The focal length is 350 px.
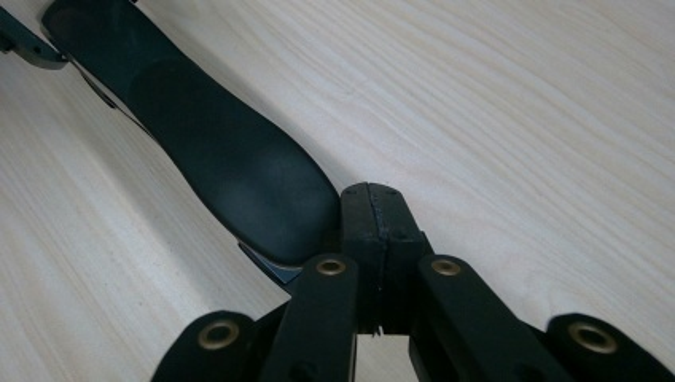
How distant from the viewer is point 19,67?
241 millimetres

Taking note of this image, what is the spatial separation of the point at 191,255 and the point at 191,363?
15.6 cm

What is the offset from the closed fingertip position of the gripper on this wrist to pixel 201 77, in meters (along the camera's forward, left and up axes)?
(0.013, 0.058, 0.048)

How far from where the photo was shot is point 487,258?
189mm

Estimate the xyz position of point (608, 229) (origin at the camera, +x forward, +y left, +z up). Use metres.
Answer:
(0.192, -0.152, -0.022)

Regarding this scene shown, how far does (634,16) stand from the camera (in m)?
0.242

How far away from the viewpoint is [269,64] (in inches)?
9.29

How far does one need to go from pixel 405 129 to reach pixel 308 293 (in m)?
0.171

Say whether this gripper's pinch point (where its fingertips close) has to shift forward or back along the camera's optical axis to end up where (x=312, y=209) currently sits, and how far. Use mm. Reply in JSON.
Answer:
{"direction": "back", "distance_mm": 24}

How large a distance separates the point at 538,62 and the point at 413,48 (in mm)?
84

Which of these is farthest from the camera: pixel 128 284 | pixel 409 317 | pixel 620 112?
pixel 620 112

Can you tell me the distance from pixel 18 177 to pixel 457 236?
0.881ft

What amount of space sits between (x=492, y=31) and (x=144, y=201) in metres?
0.256

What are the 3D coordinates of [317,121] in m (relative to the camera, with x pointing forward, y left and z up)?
(0.220, 0.012, 0.044)

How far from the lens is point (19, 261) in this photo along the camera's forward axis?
196 millimetres

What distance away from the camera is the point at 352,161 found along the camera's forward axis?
8.29 inches

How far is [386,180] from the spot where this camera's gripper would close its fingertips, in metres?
0.097

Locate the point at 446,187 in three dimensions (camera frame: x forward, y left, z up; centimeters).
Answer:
(20.3, -6.4, 0.2)

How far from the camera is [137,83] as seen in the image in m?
0.124

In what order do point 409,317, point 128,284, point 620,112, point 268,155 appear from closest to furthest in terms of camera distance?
point 409,317
point 268,155
point 128,284
point 620,112

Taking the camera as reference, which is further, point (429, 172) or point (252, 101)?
point (252, 101)

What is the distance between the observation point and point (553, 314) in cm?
17.9

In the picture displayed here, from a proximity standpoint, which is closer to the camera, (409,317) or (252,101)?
(409,317)

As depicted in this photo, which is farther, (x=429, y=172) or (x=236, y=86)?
(x=236, y=86)

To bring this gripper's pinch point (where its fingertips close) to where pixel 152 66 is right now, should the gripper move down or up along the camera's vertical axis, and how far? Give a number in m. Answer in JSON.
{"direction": "up", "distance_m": 0.052}

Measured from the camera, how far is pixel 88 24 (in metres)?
0.138
